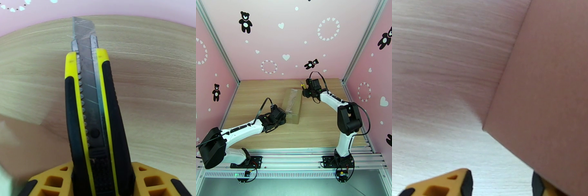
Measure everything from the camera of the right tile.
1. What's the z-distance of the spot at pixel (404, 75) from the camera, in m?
0.15 meters
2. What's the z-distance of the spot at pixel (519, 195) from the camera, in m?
0.18 meters
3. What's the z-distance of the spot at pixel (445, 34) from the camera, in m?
0.16 meters
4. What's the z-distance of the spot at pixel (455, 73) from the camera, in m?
0.16 meters
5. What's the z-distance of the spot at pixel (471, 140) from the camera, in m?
0.17 meters
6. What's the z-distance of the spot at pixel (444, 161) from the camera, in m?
0.16 meters
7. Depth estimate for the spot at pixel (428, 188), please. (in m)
0.07 meters
